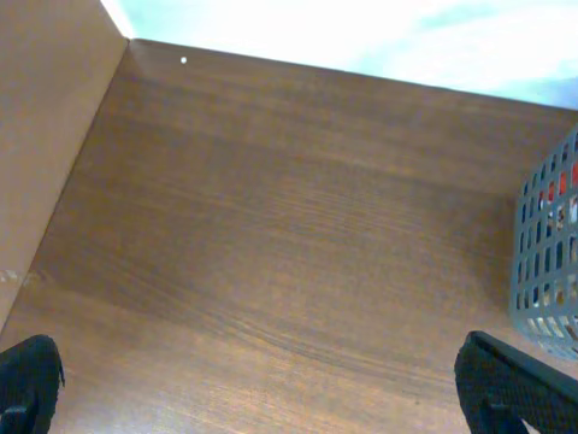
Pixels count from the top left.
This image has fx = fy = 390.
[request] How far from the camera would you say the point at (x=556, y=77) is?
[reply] Estimated at 20.2 in.
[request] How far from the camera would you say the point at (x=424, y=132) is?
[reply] Estimated at 22.3 in.
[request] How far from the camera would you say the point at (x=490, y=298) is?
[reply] Estimated at 19.4 in.
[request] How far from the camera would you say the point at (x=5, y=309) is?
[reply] Estimated at 20.4 in.
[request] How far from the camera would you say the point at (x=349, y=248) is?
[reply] Estimated at 20.6 in.
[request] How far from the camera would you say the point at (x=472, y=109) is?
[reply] Estimated at 22.5 in.
